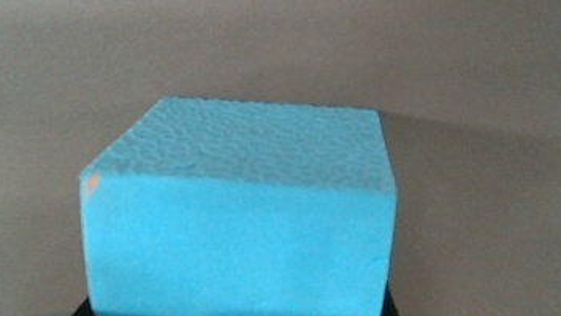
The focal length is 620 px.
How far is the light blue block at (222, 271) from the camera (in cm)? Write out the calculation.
Physical size ≈ 5.5 cm
Endpoints: (86, 271), (387, 271)
Size in pixels = 387 - 86 = 301 px
Distance from the camera = focal length * physical size / size in pixels = 620 * 5.5 / 301 = 11.3 cm
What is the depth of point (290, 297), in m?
0.112
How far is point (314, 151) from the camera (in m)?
0.126
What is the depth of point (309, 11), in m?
0.157
